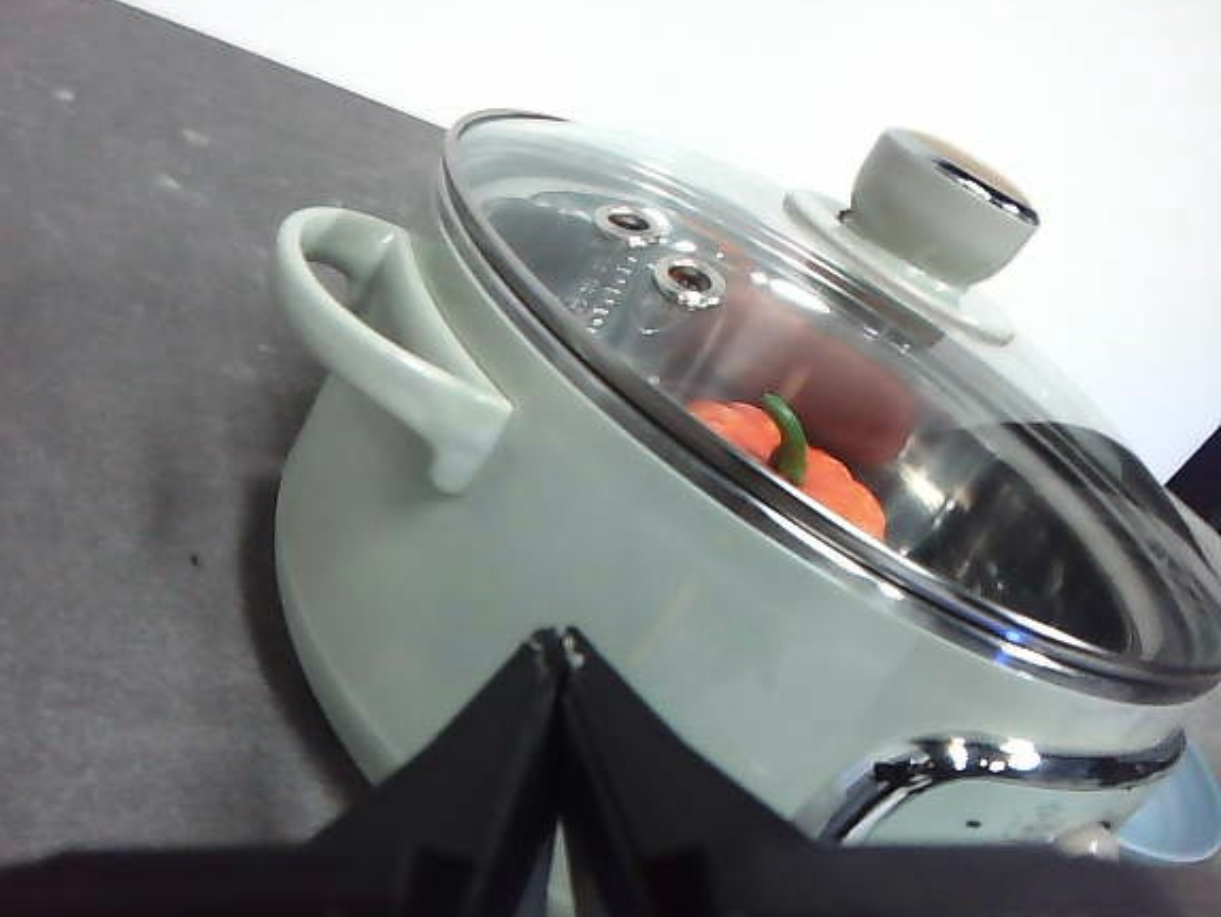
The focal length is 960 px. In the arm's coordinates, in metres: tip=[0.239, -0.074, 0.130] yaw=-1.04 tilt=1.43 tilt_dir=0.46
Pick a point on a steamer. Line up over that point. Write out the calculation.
Steamer: pixel (543, 569)
Where the gripper would land: below the picture
Gap right in the picture ≈ 0.009 m
Gap up in the picture ≈ 0.054 m
Picture right, in the arm's axes = (cos(yaw), sin(yaw)) = (cos(-1.04), sin(-1.04)) = (0.506, -0.862)
Picture up, in the arm's axes = (-sin(yaw), cos(yaw)) = (0.862, 0.506)
Move = gap right × picture right + gap up × picture up = 0.009 × (0.506, -0.862) + 0.054 × (0.862, 0.506) = (0.051, 0.020) m
Target = tip + move = (0.239, -0.074) + (0.051, 0.020) = (0.290, -0.054) m
Distance to move = √(0.051² + 0.020²) = 0.055 m
Lined up to begin with (within 0.02 m)? 0.055 ≥ 0.02, so no
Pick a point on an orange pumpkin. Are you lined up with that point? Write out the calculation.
Orange pumpkin: pixel (807, 464)
Where the gripper would land: below the picture
Gap right in the picture ≈ 0.092 m
Gap up in the picture ≈ 0.150 m
Picture right, in the arm's axes = (cos(yaw), sin(yaw)) = (cos(-1.04), sin(-1.04)) = (0.506, -0.862)
Picture up, in the arm's axes = (-sin(yaw), cos(yaw)) = (0.862, 0.506)
Move = gap right × picture right + gap up × picture up = 0.092 × (0.506, -0.862) + 0.150 × (0.862, 0.506) = (0.176, -0.003) m
Target = tip + move = (0.239, -0.074) + (0.176, -0.003) = (0.415, -0.077) m
Distance to move = √(0.176² + (-0.003)²) = 0.176 m
Lined up (within 0.02 m)? 0.176 ≥ 0.02, so no
